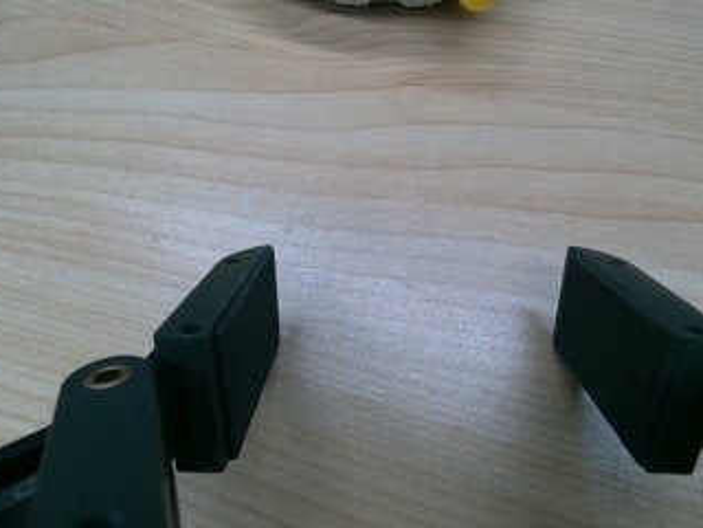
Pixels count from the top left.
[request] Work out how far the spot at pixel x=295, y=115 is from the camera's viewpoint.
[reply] It's roughly 6 in from the lens.
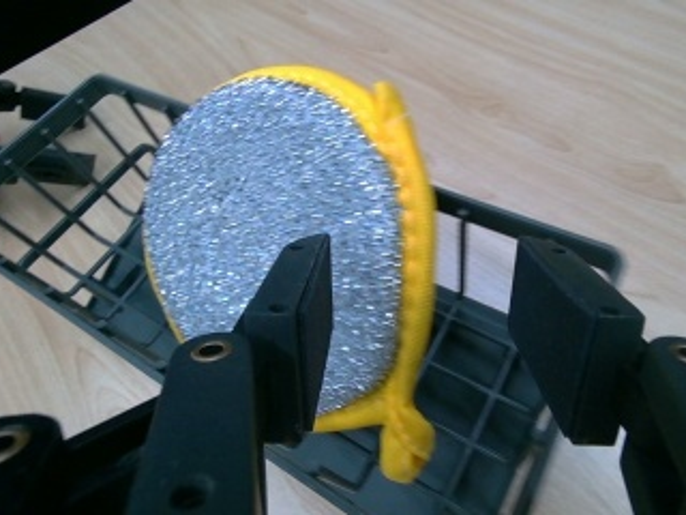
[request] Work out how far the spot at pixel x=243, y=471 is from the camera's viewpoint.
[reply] It's roughly 2 in from the lens.
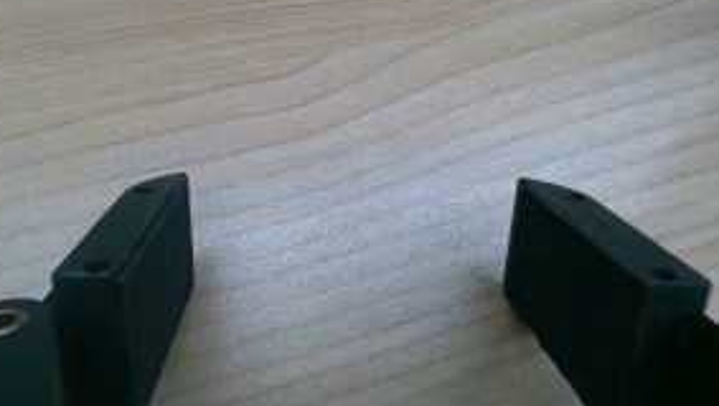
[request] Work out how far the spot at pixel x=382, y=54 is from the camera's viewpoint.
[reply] It's roughly 6 in from the lens.
